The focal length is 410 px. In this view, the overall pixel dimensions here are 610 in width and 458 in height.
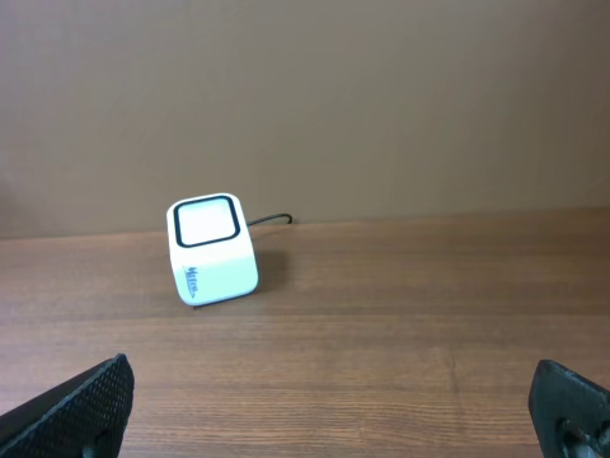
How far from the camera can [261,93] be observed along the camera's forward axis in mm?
560

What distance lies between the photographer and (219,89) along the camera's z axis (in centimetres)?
56.6

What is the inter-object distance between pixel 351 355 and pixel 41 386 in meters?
0.281

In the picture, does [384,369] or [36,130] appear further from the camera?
[36,130]

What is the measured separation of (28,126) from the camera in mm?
632

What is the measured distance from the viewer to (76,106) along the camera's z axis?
1.991 feet

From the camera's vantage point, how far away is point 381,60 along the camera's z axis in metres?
0.518

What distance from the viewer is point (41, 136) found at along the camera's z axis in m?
0.637

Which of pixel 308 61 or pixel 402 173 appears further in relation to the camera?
pixel 402 173

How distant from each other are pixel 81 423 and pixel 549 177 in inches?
24.42

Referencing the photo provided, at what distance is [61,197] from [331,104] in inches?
18.00

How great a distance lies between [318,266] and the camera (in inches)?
20.38

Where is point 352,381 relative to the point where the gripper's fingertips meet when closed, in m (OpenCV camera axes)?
(0.034, 0.092, 0.247)

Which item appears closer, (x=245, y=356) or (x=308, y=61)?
(x=245, y=356)

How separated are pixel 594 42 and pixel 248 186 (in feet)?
1.599

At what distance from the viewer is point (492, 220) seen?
573 millimetres

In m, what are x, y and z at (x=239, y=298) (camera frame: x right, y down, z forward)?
(-0.073, 0.079, 0.474)

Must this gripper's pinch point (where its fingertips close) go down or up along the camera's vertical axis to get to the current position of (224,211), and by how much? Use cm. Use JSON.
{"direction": "up", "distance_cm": 5.5}

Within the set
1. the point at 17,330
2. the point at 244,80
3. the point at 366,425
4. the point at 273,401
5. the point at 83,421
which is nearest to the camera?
the point at 83,421

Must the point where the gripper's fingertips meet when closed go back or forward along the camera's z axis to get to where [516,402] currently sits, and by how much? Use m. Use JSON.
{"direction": "forward", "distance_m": 0.204}

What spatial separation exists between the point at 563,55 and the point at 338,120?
29.0 cm

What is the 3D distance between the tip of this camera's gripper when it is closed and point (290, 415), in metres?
0.249

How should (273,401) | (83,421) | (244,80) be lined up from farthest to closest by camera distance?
(244,80), (273,401), (83,421)

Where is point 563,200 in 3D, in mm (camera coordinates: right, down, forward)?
(371, -41, 565)

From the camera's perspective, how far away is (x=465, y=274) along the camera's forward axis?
46.0 centimetres

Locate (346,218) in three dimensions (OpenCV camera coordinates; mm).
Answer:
(64, -16, 626)

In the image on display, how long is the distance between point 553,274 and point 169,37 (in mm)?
551
